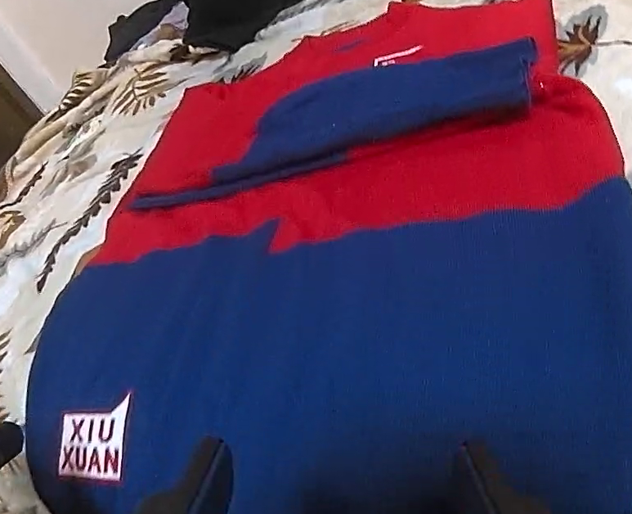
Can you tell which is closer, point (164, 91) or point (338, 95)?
point (338, 95)

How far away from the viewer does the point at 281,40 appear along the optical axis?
0.61 meters

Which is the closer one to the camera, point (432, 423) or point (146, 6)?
point (432, 423)

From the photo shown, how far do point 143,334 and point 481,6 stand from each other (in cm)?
39.6

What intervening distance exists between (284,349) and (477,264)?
0.10 m

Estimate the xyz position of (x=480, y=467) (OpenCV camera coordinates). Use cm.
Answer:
(3.5, 4.4, 9.5)

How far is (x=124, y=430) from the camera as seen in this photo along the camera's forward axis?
0.869ft

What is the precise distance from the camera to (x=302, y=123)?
0.36m

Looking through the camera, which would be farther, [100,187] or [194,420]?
[100,187]

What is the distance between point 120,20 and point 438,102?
1133 millimetres

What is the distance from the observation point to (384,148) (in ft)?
1.06

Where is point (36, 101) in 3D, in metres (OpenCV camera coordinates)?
(-0.874, -0.507, 1.353)

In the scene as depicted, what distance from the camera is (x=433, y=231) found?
0.791ft

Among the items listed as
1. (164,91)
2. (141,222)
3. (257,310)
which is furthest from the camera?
(164,91)

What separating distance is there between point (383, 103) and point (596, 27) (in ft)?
0.66

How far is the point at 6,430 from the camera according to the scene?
8.59 inches

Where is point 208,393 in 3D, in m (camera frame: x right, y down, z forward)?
(-0.056, 0.069, 0.249)

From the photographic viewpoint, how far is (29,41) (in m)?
1.28

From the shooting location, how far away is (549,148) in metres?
0.25

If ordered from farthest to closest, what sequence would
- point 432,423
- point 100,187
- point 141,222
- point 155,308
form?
point 100,187 → point 141,222 → point 155,308 → point 432,423

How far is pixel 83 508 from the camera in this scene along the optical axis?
26.7 cm

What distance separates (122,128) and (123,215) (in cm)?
30.1

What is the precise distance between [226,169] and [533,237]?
0.24 m
